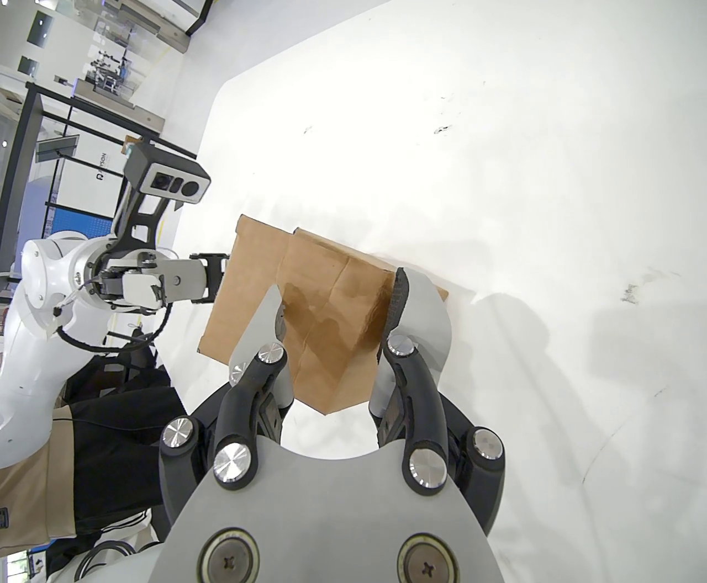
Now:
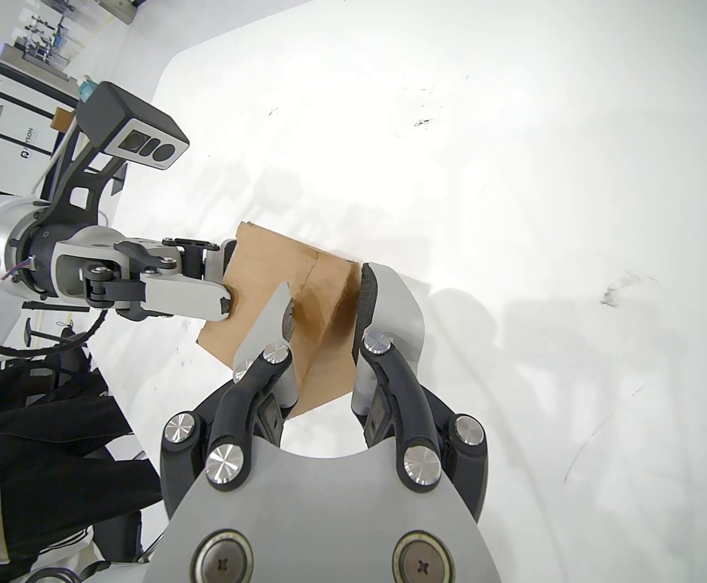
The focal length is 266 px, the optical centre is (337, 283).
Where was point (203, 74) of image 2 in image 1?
[248, 99]
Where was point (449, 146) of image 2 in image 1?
[469, 150]
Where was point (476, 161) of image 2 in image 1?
[496, 162]
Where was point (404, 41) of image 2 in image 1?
[425, 52]
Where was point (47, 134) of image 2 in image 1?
[118, 158]
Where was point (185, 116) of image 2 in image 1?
[234, 138]
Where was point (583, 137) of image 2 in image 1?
[604, 131]
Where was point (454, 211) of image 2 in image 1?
[475, 212]
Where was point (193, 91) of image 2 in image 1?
[240, 115]
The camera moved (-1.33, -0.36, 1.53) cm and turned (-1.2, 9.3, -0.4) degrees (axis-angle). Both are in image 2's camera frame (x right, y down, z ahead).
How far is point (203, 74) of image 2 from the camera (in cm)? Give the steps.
In image 1: (248, 99)
Lens distortion: too large to triangulate
Depth by eye: about 39.8 cm
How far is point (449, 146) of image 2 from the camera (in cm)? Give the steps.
In image 1: (469, 150)
Lens distortion: too large to triangulate
Depth by eye: about 18.1 cm
